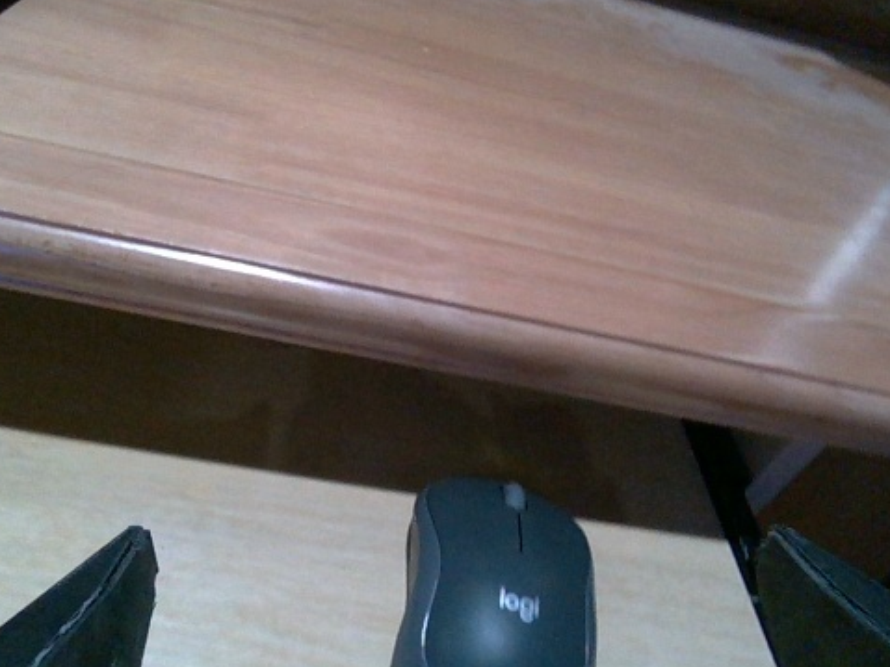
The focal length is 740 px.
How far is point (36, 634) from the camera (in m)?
0.077
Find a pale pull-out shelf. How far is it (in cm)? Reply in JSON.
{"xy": [222, 549], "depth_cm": 23.2}
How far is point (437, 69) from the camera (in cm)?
37.4
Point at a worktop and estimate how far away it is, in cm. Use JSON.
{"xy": [575, 138], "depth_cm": 34.4}
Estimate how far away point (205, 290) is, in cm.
20.5
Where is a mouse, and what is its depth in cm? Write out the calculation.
Position in the image: (497, 630)
Edge pixels: (403, 620), (596, 647)
Apparent span = √((596 - 403)² + (647 - 620)²) = 195 px
Real span ≈ 5.3 cm
Depth = focal length × real span / apparent span = 740 × 5.3 / 195 = 20.1 cm
